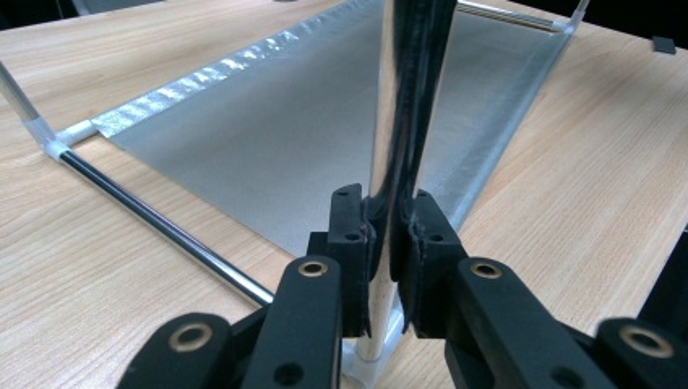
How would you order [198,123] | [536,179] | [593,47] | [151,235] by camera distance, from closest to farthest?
[151,235] → [536,179] → [198,123] → [593,47]

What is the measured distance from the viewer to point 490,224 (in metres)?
0.21

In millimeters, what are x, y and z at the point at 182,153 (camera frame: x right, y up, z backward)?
(-117, 30, -253)

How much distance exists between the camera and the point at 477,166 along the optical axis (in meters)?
0.25

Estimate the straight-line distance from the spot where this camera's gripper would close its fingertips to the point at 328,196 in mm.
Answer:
115

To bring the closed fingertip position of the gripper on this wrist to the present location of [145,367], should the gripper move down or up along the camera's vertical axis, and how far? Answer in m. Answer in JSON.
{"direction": "down", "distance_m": 0.017}

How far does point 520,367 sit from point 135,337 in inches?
6.66

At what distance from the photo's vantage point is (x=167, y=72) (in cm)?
33.9

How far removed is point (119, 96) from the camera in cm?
30.5

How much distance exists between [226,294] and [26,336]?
0.287ft

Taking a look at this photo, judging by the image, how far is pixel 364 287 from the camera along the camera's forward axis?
0.08 m

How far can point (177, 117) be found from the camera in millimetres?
284

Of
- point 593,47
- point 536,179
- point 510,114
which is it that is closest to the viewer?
point 536,179

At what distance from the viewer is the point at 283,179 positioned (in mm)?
237

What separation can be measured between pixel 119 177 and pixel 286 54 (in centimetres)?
21.4

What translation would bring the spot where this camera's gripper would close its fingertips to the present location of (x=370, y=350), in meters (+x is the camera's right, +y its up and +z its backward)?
(0.000, -0.049, -0.014)

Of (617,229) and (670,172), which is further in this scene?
(670,172)

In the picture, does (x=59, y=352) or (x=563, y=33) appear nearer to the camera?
(x=59, y=352)

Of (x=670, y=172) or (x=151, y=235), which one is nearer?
(x=151, y=235)

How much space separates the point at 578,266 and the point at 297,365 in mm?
200

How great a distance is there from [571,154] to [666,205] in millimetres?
65

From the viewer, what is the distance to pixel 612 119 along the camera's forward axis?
0.994 feet

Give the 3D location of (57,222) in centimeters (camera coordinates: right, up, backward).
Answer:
(-16.8, -1.6, -20.5)

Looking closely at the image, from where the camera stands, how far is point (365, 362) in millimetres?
136

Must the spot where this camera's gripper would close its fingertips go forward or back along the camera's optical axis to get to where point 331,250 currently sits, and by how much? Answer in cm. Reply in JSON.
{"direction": "back", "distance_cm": 3.5}

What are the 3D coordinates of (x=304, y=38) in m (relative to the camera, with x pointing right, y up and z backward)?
(-0.047, 0.181, -0.404)

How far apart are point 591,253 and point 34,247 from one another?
0.31 meters
